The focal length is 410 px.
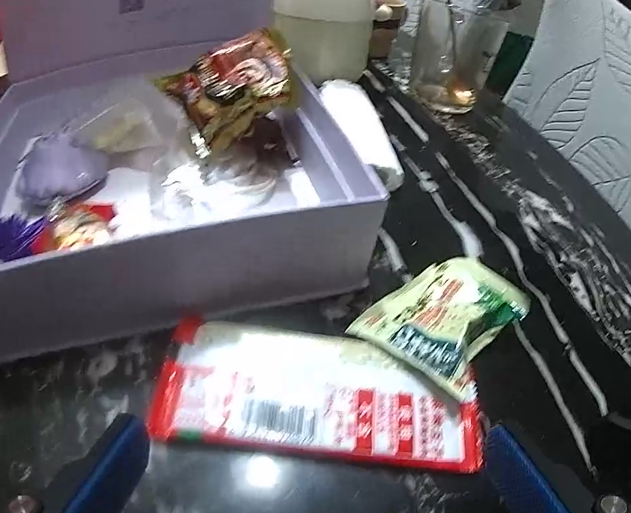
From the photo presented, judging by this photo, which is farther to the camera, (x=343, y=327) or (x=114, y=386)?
(x=343, y=327)

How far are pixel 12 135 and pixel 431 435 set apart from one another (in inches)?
13.46

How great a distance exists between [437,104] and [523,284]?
217 mm

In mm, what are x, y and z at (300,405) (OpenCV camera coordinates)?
(-6, 58, 152)

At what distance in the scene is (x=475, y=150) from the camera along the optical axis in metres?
0.330

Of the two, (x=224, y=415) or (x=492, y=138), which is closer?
(x=224, y=415)

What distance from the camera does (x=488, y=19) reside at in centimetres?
29.2

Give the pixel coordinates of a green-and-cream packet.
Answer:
[441, 323]

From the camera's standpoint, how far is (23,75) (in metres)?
0.240

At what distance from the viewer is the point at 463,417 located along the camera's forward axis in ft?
0.521

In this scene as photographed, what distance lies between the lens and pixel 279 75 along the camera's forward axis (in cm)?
22.4

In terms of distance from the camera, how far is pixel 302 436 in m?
0.143

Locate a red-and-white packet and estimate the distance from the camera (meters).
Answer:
(315,403), 0.153 meters

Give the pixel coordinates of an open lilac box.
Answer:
[156,277]

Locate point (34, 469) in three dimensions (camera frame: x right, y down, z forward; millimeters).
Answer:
(-119, 86, 123)

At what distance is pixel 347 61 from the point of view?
33.9 cm

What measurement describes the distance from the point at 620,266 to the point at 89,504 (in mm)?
351

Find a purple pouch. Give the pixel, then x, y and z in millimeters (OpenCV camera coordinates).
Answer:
(60, 168), at (-157, -59, 213)

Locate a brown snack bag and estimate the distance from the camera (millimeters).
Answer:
(236, 85), 216 millimeters

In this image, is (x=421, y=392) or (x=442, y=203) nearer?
(x=421, y=392)

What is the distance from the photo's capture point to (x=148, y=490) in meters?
0.128

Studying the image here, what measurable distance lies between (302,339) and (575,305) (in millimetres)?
177
